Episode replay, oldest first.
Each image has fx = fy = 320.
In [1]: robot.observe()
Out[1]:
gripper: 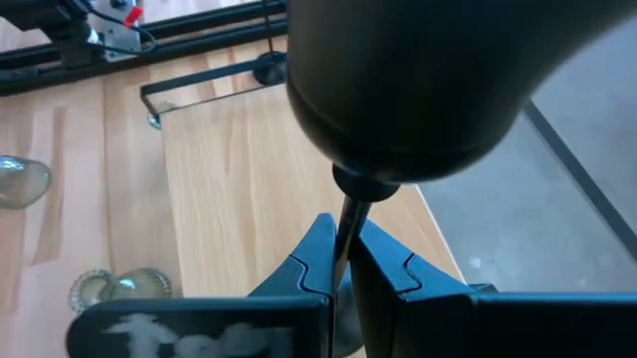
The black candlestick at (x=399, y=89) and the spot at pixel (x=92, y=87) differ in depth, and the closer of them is the black candlestick at (x=399, y=89).
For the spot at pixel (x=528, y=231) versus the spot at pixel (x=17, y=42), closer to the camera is the spot at pixel (x=17, y=42).
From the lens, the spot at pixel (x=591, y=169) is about 56 inches away.
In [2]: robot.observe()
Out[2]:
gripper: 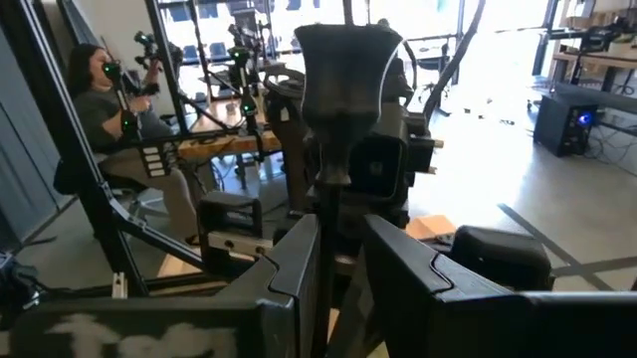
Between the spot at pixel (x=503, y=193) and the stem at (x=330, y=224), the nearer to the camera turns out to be the stem at (x=330, y=224).
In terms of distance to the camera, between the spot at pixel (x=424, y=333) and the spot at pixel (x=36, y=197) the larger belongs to the spot at pixel (x=36, y=197).
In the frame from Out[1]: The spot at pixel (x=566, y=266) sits 48 inches from the camera.
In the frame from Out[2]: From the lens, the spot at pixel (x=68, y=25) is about 129 inches away.
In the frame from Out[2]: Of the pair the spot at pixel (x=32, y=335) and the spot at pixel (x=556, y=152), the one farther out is the spot at pixel (x=556, y=152).
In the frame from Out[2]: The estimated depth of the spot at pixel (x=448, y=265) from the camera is 3 inches.
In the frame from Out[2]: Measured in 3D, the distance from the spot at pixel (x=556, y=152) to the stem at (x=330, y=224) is 146 inches.
